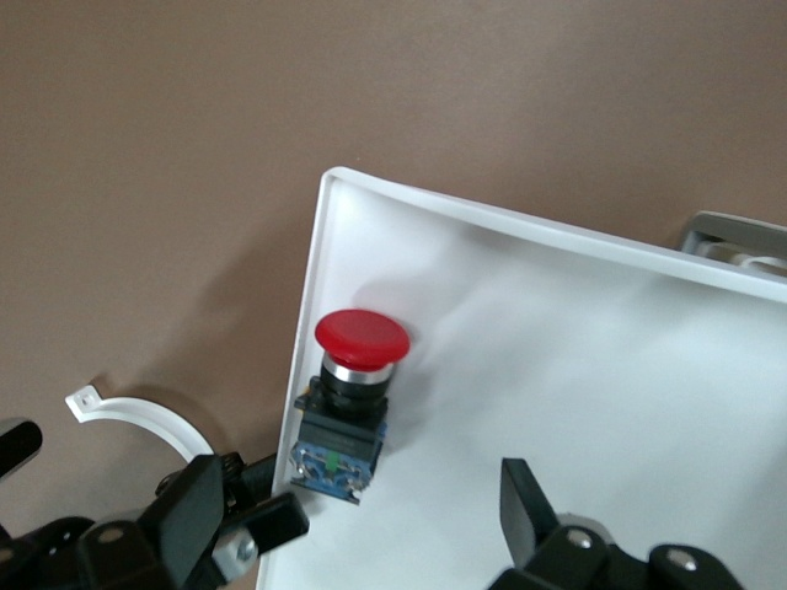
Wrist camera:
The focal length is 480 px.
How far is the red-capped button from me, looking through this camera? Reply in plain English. Looks like 20.0 cm.
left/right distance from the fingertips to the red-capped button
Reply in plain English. 0.3 cm to the left, approximately.
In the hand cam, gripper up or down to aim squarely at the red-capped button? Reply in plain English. Up in the wrist-cam view.
